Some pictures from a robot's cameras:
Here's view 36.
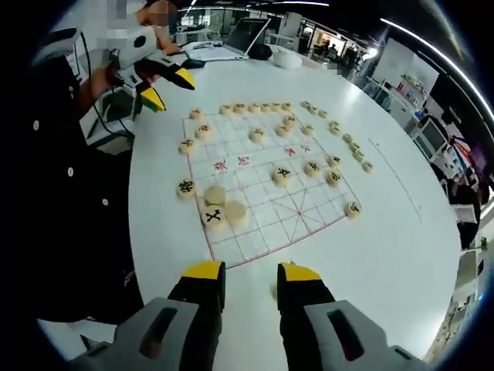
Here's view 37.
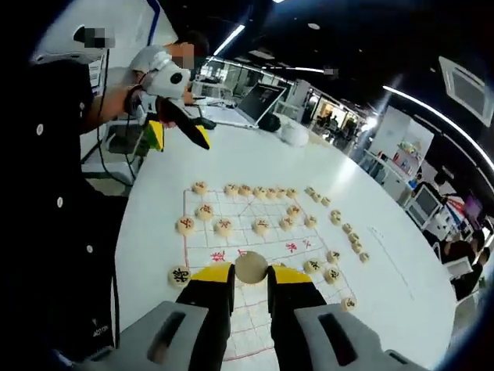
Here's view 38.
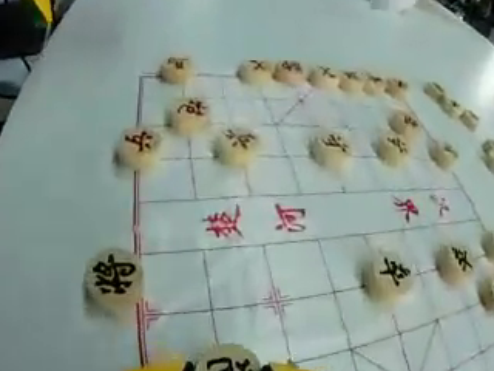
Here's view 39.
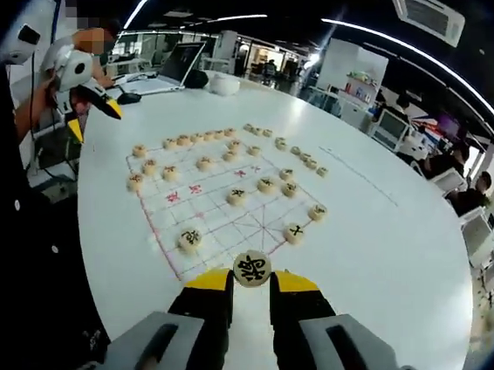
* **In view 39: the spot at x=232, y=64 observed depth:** 5154 mm
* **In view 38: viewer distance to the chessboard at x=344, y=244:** 171 mm
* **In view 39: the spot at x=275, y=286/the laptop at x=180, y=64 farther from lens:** the laptop at x=180, y=64
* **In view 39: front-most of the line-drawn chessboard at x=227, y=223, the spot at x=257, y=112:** the line-drawn chessboard at x=227, y=223
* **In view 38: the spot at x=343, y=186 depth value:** 199 mm
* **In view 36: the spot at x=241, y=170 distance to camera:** 237 mm
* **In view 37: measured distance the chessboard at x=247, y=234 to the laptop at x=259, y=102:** 761 mm
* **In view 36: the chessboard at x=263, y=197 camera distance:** 217 mm
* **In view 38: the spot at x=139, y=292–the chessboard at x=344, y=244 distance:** 109 mm
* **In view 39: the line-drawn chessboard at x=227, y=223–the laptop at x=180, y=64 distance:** 858 mm
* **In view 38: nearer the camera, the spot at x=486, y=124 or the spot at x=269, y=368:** the spot at x=269, y=368
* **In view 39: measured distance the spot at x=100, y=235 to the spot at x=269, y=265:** 200 mm
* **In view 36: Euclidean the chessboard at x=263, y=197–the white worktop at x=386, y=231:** 241 mm
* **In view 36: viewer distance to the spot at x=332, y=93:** 525 mm
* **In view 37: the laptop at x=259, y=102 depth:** 804 mm
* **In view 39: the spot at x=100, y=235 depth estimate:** 166 mm
